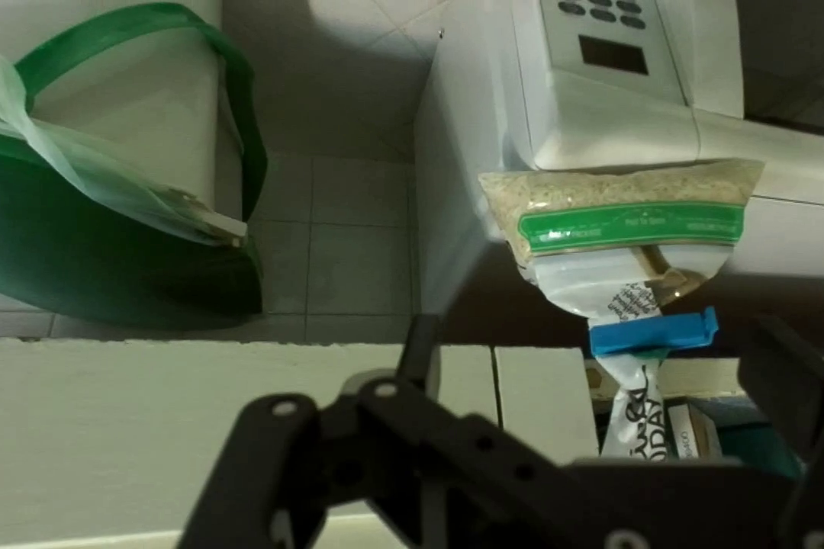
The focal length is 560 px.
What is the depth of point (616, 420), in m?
0.260
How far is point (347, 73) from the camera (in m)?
0.550
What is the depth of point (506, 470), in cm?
8.5
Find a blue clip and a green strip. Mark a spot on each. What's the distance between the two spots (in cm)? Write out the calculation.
Blue clip: pixel (678, 332), depth: about 26.1 cm
Green strip: pixel (644, 223), depth: about 25.6 cm
Difference across the image: about 5.3 cm
Depth difference = 26.1 - 25.6 = 0.5 cm
Distance = sqrt(difference across the image^2 + depth difference^2) = sqrt(5.3^2 + 0.5^2) = 5.3 cm
